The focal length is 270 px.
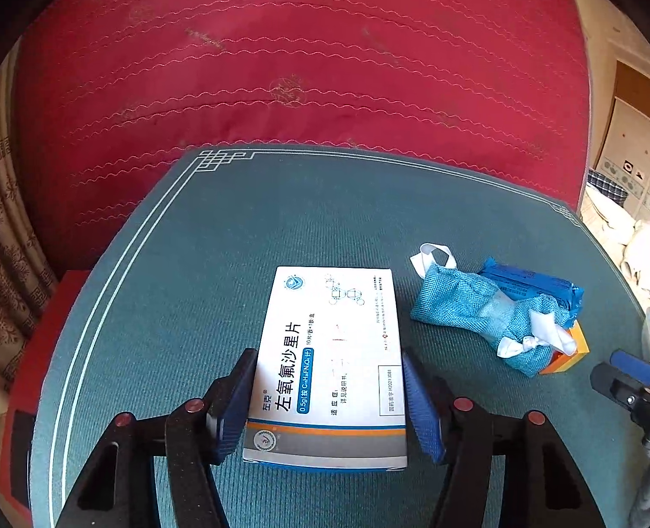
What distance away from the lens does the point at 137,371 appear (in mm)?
119

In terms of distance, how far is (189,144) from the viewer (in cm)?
41.1

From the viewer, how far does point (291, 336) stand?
11.5 cm

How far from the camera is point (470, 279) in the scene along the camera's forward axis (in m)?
0.14

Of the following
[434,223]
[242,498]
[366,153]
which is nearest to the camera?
[242,498]

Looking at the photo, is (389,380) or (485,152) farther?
(485,152)

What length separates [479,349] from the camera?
152mm

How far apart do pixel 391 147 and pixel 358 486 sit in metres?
0.51

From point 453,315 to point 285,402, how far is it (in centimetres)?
11.0

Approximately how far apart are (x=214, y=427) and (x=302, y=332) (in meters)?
0.06

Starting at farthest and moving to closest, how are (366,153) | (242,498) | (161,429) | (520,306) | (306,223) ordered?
(366,153)
(306,223)
(520,306)
(242,498)
(161,429)

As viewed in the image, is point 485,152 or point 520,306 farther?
point 485,152

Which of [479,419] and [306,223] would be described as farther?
[306,223]

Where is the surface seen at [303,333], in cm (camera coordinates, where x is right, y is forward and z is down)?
(-1.0, 11.6, 3.1)

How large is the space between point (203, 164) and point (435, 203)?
0.967ft

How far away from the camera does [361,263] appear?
0.20 m

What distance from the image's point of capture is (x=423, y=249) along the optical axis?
160mm

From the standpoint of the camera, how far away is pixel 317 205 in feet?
0.84

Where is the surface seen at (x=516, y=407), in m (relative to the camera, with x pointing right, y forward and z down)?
(0.124, 0.120, 0.090)

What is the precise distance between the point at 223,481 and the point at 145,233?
21.3 cm

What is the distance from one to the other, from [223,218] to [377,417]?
0.673 ft

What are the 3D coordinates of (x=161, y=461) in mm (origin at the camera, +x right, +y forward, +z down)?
(-83, 86, 95)

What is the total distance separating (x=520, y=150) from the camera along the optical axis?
47.5cm
